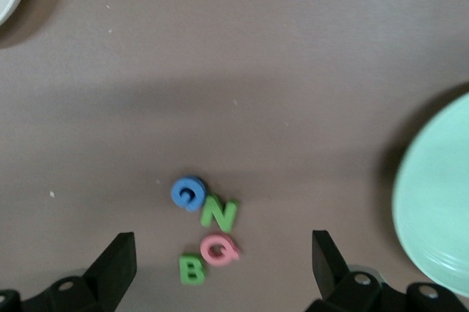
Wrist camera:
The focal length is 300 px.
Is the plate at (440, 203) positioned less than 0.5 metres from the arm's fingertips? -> yes
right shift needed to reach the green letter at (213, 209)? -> no
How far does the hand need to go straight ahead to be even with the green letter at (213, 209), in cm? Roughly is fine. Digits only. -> 12
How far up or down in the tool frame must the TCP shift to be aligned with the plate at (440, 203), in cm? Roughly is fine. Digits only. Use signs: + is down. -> 2
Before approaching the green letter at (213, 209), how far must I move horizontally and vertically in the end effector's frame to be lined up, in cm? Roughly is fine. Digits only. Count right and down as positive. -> (-2, 3)
